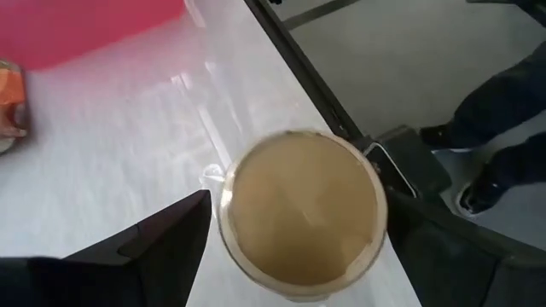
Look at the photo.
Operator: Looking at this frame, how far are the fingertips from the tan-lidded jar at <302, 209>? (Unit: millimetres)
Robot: 11
